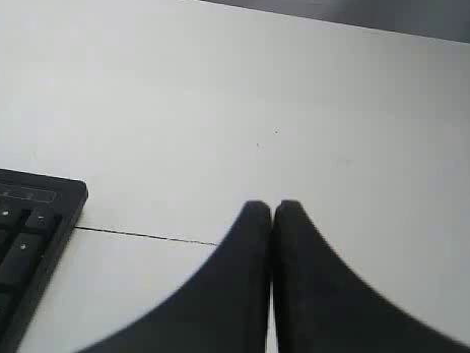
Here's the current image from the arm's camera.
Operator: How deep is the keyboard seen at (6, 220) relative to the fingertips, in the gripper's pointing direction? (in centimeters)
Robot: 15.6
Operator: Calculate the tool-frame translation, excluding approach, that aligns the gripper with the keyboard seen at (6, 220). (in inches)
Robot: left: 5.9; down: 3.2
